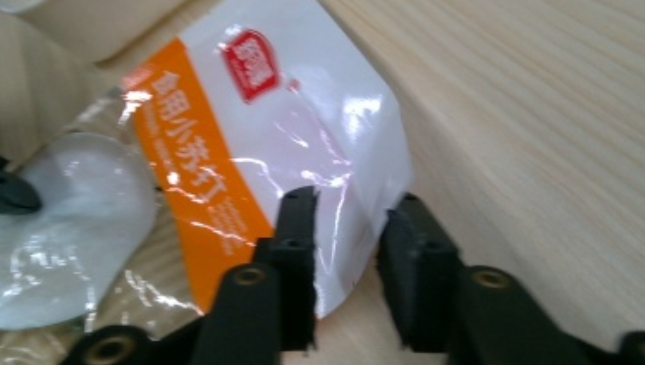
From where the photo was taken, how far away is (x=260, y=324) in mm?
57

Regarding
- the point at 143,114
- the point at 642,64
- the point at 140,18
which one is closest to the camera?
the point at 642,64

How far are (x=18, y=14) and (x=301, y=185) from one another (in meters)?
0.179

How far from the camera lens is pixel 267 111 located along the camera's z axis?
0.475 ft

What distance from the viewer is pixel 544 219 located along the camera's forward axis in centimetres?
12.1

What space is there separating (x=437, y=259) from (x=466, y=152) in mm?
77

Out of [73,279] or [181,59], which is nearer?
[73,279]

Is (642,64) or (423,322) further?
(642,64)

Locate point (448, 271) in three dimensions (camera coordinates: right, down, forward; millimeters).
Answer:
(24, 17, 72)

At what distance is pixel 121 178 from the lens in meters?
0.159

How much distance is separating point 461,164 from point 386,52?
6.4cm

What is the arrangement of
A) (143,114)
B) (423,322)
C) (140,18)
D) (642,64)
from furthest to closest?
1. (140,18)
2. (143,114)
3. (642,64)
4. (423,322)

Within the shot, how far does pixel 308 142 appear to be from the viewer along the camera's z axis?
135 mm

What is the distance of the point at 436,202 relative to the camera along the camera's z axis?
0.438ft

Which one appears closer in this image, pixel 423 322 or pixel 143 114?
pixel 423 322

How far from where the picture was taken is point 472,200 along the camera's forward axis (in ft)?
0.427

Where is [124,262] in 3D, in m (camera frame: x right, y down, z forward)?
(-0.078, 0.031, 0.144)

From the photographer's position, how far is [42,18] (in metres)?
0.190

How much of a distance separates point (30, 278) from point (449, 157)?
0.170 meters

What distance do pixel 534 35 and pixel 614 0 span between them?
29mm

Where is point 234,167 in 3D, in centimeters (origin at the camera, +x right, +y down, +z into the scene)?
(-3.3, -0.6, 14.1)

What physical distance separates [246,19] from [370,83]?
7.9 cm

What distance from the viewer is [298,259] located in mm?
74
